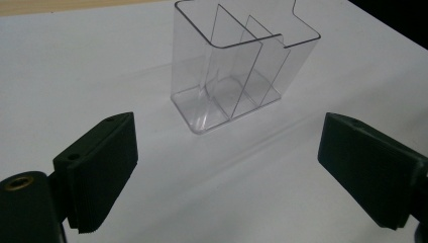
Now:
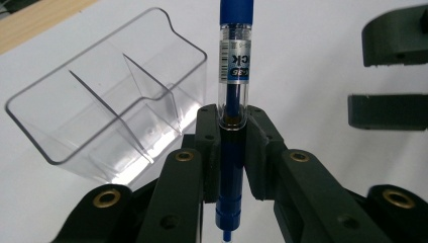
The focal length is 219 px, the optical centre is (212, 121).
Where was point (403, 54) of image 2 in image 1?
moved
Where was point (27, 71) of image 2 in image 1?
[134, 22]
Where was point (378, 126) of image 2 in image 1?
moved
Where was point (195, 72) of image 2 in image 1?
[310, 42]
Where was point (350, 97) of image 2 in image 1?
moved
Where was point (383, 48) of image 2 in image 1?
moved
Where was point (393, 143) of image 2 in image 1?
out of view
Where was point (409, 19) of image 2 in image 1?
moved
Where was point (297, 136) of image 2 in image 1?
hidden
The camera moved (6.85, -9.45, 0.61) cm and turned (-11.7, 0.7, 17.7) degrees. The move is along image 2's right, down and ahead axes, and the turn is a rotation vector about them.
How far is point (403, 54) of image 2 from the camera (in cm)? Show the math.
Match in image 1: it moved, so can't triangulate
Estimated depth ≈ 8.5 cm
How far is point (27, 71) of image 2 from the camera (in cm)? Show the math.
Match in image 1: (134, 22)
Lens distortion: small
Corrected for the turn = (134, 22) rotated by (11.7, -0.7, -17.7) degrees = (85, -4)
Shift in y = -4 - 71 = -75 px
Pixels from centre = -4 - 121 = -125 px
Depth = (focal length × move down - pixels from centre × move ahead) / shift = (219 × (-9.45) - (-125) × 0.61) / (-75) = (-2069.55 - (-76.25)) / (-75) = -1993.3 / (-75) = 26.6 cm
